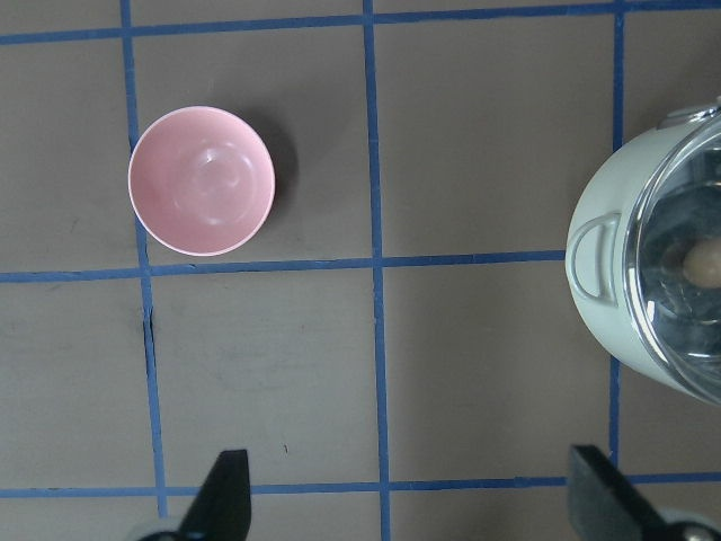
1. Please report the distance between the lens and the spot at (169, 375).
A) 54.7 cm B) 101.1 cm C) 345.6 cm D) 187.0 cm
A)
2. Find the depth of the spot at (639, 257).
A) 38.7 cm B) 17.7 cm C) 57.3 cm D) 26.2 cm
A)
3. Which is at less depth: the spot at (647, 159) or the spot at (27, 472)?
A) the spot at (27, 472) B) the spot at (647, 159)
B)
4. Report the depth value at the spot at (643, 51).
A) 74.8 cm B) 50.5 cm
B)
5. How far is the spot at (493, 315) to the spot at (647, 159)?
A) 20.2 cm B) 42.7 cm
A)
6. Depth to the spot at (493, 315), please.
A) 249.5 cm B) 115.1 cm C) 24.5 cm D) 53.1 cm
D)
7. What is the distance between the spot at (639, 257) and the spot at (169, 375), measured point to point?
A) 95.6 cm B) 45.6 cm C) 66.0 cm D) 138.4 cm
B)
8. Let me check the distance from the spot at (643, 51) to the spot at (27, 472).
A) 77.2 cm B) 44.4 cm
A)
